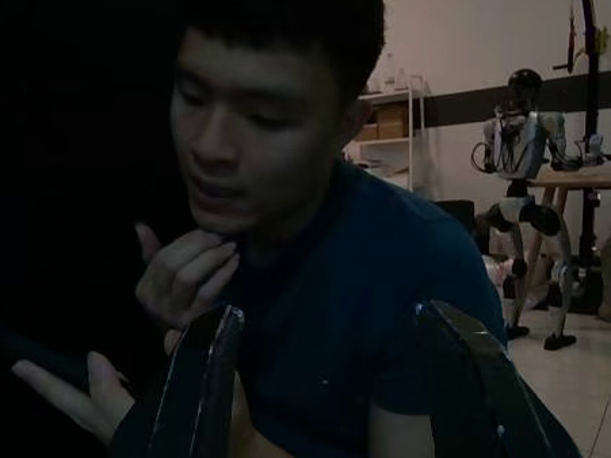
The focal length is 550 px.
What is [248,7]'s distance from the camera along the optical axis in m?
0.384

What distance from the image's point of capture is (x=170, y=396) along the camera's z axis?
8.0 centimetres

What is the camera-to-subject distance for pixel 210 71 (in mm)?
403

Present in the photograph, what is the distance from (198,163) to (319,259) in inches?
5.95

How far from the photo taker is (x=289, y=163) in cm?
44.1

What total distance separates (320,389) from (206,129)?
0.827ft

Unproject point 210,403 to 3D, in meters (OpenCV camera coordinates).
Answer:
(-0.014, 0.026, 0.081)

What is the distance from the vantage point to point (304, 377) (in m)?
0.509

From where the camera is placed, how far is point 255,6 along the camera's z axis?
0.383m

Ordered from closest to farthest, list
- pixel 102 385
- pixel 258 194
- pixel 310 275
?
pixel 102 385 < pixel 258 194 < pixel 310 275

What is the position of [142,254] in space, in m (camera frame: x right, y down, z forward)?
(-0.149, 0.023, 0.503)

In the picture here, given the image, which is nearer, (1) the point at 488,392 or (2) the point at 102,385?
(1) the point at 488,392

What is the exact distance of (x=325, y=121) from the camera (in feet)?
1.443

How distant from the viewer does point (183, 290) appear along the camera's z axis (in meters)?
0.431

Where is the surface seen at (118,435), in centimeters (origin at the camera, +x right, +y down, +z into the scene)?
(-2.6, 2.9, 7.5)

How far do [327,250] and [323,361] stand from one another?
102mm

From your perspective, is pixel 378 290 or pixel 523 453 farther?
pixel 378 290

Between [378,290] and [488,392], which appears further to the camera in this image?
[378,290]

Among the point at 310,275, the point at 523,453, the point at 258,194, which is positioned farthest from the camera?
the point at 310,275

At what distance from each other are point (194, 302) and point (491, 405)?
38.4 centimetres

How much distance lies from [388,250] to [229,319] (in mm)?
395

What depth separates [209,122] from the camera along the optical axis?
1.381ft

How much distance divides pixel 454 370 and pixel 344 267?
0.411m
